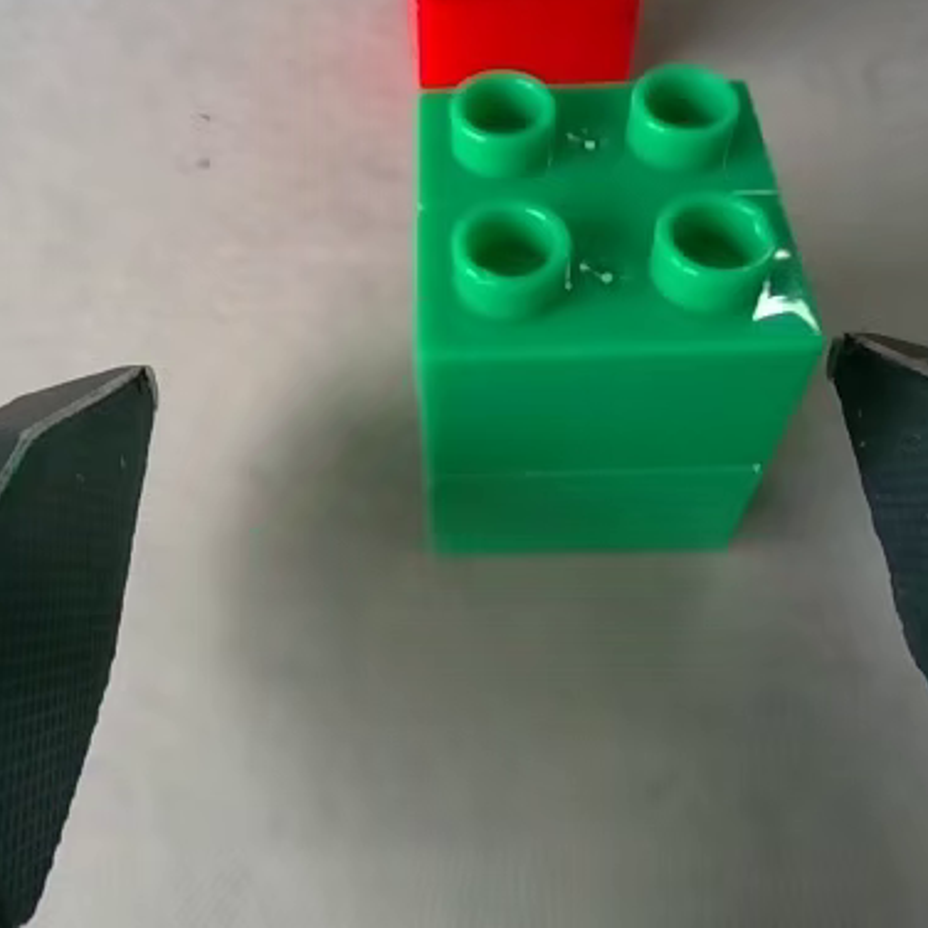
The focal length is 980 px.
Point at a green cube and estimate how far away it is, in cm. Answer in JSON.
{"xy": [623, 341], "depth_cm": 8.6}
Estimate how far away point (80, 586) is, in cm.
7.9
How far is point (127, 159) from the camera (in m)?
0.17
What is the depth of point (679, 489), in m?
0.10
